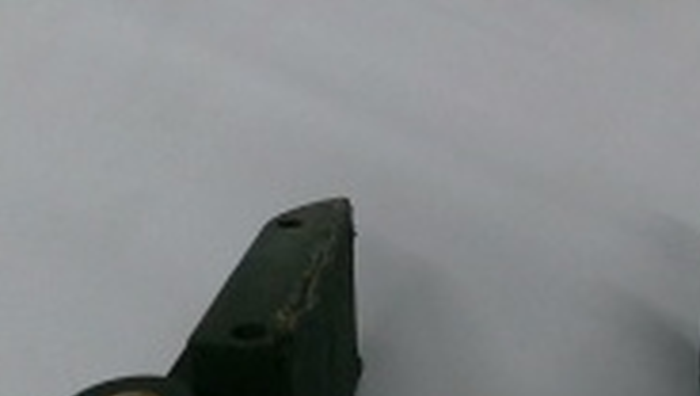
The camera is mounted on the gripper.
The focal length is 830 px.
40 mm — is the spot at x=306, y=287 closer than that to the camera? Format: JSON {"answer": false}
farther from camera: the spot at x=17, y=203 than the spot at x=275, y=321? Format: JSON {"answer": true}
Tell me the distance between the camera and the spot at x=629, y=192. I need it in millimetres. Format: JSON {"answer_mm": 120}
Distance of the spot at x=302, y=245 relative to the spot at x=275, y=321, in millimetres? Format: JSON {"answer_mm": 16}
What's the range from the camera to the spot at x=485, y=348, in millimetres? Format: JSON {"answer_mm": 110}
distance from the spot at x=306, y=287 to the spot at x=485, y=348, in millimetres? Format: JSON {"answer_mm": 41}
Find the real distance, not the image one, between the spot at x=17, y=203 and the spot at x=62, y=333. I need it in millimetres. Format: JSON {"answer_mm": 24}
What's the depth to the spot at x=302, y=245, in millimetres? Format: JSON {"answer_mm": 86}
